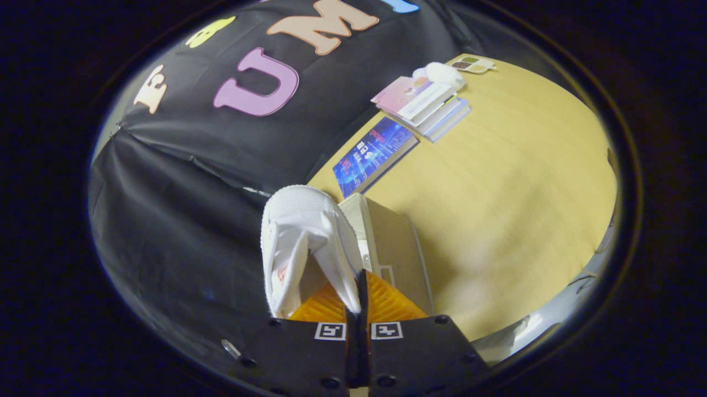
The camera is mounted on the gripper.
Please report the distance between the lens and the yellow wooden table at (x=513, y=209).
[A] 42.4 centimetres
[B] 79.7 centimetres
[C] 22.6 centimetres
C
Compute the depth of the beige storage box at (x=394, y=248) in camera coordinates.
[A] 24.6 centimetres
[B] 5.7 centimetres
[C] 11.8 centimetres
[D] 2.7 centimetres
A
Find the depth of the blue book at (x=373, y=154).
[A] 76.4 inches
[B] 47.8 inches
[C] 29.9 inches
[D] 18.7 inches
D
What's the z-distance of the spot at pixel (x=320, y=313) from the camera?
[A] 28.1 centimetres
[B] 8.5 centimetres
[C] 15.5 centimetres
B
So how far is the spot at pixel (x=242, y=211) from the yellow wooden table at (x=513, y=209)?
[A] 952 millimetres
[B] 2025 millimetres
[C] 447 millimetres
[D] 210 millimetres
A
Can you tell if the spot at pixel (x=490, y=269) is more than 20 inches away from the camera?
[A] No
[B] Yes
A
